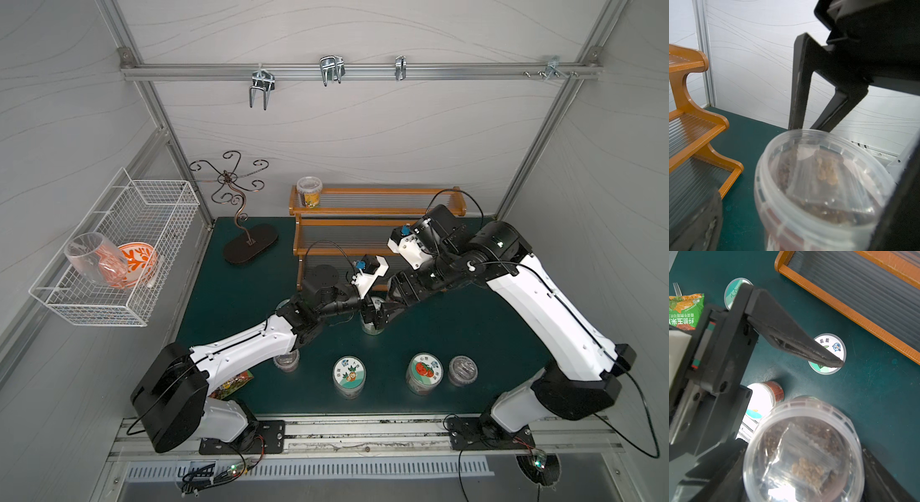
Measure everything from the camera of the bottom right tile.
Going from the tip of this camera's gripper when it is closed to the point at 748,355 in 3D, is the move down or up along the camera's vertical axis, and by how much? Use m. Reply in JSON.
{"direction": "up", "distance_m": 0.065}

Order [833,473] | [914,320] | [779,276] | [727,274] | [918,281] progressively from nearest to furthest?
[833,473], [918,281], [914,320], [779,276], [727,274]

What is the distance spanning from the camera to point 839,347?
29.6cm

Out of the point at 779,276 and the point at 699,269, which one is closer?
the point at 779,276

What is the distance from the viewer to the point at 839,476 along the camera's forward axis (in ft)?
0.262

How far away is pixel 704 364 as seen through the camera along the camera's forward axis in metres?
0.095

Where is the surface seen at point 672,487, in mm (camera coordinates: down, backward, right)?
(366, -527, -431)

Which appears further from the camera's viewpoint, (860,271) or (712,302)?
(712,302)

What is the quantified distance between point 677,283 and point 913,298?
72.4cm

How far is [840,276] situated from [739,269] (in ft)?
1.019

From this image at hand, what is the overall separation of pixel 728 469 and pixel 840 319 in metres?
0.390

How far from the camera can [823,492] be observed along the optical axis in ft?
0.259

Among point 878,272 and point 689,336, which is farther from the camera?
point 878,272

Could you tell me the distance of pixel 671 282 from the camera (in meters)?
0.504

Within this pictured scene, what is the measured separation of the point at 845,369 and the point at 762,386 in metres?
0.223

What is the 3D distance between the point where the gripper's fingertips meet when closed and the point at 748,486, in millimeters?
36

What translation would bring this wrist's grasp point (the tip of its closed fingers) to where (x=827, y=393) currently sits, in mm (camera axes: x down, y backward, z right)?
(-3, -294, 89)

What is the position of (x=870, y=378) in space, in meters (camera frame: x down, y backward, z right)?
(0.005, -0.364, 0.199)

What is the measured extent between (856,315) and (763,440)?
35.6 cm

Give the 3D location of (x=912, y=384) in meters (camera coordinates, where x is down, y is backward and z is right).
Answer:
(0.019, -0.341, 0.295)

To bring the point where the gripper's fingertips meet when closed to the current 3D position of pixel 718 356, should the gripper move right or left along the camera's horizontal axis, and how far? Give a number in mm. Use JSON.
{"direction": "left", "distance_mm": 54}

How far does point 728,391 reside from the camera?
0.380 ft

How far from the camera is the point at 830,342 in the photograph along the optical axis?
0.300 meters

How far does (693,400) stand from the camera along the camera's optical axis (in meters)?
0.101

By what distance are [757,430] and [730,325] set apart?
65mm

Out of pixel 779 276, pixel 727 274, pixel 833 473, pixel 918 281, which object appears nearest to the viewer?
pixel 833 473

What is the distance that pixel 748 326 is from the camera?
105mm
